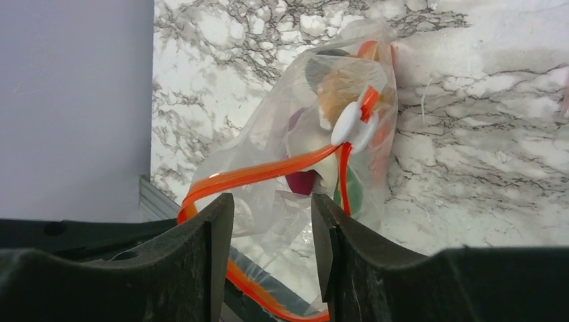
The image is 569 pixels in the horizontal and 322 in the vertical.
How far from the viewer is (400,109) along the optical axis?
0.29 m

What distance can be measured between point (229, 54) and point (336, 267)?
16.41 inches

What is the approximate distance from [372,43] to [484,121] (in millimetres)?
121

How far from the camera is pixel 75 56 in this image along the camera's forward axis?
1.722 ft

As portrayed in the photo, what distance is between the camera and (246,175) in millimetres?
141

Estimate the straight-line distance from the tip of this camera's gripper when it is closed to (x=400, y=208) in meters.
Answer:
0.21

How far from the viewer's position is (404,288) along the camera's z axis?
4.6 cm

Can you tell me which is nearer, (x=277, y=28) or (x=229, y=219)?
(x=229, y=219)

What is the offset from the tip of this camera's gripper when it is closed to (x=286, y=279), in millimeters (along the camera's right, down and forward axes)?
(6, 157, 289)

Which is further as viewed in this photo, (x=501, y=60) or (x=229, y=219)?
(x=501, y=60)

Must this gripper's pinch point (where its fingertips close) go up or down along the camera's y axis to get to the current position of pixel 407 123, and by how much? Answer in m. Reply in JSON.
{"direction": "up", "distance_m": 0.059}

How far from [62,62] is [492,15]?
638 mm

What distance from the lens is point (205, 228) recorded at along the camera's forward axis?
0.321ft

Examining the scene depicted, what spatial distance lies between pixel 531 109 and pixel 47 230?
0.34m

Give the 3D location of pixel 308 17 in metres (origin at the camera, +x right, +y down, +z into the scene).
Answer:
(0.026, -0.173, 0.346)

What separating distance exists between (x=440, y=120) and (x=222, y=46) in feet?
1.09

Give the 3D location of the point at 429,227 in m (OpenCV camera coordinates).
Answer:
(0.145, 0.066, 0.294)

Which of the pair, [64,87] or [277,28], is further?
[64,87]

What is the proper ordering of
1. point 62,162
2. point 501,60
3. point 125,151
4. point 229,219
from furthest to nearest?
point 125,151
point 62,162
point 501,60
point 229,219

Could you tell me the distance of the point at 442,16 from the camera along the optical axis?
25.9cm

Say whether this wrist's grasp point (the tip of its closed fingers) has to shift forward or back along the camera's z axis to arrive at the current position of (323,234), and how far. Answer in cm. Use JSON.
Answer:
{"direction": "back", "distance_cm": 3.7}

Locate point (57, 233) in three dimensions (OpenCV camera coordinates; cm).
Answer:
(-11.3, 3.5, 14.2)

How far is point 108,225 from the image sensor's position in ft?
0.49

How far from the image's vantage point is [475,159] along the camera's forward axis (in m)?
0.26

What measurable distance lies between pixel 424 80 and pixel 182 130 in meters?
0.44

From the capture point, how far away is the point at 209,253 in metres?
0.10

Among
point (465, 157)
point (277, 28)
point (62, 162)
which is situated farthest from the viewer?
point (62, 162)
